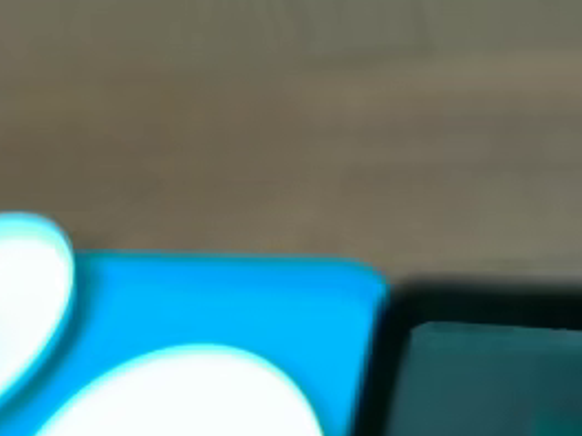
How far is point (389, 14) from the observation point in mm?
636

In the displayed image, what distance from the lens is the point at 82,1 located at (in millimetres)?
734

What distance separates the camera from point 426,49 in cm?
65.0

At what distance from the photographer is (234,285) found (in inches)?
20.01

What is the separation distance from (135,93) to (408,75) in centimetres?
30.3

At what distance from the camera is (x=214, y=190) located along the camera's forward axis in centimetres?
60.0

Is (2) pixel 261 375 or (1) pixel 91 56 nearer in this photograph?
(2) pixel 261 375

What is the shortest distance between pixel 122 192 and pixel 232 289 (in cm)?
18.2

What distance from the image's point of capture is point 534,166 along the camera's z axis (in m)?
0.513

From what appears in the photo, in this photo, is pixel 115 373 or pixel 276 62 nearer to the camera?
pixel 115 373

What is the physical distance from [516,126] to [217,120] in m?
0.281

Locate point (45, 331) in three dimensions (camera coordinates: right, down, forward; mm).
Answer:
(-174, 80, 518)

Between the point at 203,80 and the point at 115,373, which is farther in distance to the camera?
the point at 203,80

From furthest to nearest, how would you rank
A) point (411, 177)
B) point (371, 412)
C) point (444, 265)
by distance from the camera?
point (411, 177) > point (444, 265) > point (371, 412)

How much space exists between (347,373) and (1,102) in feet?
2.015

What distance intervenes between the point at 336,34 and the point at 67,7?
296mm

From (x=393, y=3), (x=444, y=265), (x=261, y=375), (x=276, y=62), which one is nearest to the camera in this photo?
(x=261, y=375)

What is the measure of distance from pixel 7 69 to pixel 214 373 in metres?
0.564

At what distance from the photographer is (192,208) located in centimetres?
59.1

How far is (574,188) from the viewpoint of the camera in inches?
19.15

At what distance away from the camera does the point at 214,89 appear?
2.388 feet

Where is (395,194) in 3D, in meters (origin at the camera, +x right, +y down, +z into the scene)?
(0.078, -0.018, 0.535)

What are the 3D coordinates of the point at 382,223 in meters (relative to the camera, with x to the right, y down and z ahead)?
(0.065, 0.003, 0.515)
